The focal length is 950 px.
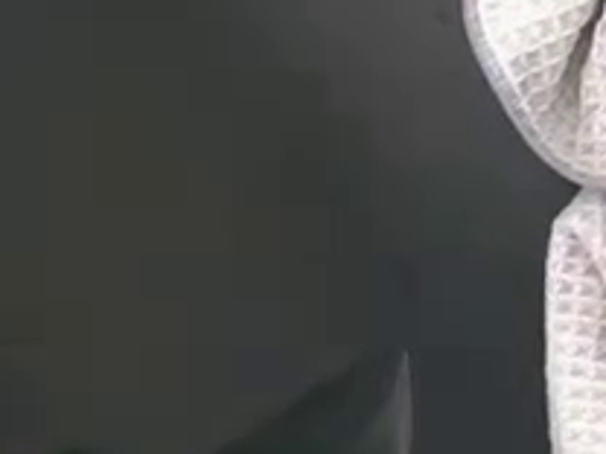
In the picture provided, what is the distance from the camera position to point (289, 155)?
0.336m

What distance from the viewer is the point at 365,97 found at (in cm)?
32.6

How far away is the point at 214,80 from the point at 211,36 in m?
0.016

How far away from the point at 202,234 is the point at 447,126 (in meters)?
0.095

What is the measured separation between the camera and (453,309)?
1.030 ft

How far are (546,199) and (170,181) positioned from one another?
0.134 m

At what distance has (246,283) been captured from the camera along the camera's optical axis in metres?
0.341

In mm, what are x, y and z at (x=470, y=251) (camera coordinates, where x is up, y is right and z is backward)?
(-8, 56, -312)

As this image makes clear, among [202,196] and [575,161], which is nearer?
[575,161]

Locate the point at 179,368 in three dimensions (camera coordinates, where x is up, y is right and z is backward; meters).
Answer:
(-0.050, -0.041, -0.351)

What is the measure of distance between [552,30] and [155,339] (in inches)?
6.99

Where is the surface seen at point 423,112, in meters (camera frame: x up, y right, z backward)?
(0.039, 0.041, -0.318)

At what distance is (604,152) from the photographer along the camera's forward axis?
0.280 meters

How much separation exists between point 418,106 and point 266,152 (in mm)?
56

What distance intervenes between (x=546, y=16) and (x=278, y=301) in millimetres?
135

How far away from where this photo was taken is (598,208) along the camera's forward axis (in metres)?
0.283

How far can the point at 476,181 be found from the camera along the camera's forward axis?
311 mm

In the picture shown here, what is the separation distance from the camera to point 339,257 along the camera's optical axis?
12.95 inches

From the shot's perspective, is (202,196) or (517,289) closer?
(517,289)

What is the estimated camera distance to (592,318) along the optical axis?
0.937ft
